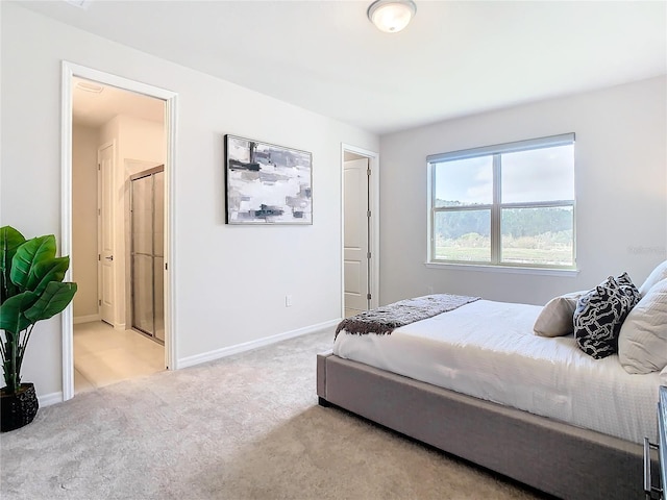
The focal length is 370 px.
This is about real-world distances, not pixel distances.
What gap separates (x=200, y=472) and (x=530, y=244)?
151 inches

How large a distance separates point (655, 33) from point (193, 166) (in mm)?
3658

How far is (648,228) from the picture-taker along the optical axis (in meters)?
3.40

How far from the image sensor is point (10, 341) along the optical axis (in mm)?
2197

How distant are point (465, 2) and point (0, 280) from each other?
3.22 meters

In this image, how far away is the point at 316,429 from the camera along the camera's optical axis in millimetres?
2180

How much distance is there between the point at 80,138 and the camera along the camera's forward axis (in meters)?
4.90

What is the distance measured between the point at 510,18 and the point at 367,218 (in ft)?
10.7

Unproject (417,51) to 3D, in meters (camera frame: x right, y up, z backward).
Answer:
(0.65, 1.53, -2.84)

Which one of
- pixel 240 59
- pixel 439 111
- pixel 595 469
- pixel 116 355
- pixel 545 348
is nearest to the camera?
pixel 595 469

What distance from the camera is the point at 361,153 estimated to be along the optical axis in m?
5.05

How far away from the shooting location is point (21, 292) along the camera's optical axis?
2168mm

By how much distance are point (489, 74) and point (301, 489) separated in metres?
3.44

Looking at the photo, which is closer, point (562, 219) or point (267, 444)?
point (267, 444)

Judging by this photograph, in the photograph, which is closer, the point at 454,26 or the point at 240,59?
the point at 454,26

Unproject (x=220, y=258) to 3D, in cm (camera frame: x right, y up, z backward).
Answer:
(-106, -8, -347)

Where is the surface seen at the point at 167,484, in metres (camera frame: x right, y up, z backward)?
(-0.76, -1.08, -1.70)

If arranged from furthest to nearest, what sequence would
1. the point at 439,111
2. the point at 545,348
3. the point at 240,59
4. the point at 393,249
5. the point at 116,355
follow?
the point at 393,249
the point at 439,111
the point at 116,355
the point at 240,59
the point at 545,348

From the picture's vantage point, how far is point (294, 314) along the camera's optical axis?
165 inches

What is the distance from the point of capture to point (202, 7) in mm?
2314

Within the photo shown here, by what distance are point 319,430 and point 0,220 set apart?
237 cm

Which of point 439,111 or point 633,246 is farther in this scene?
point 439,111

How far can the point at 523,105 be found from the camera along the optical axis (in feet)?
13.3
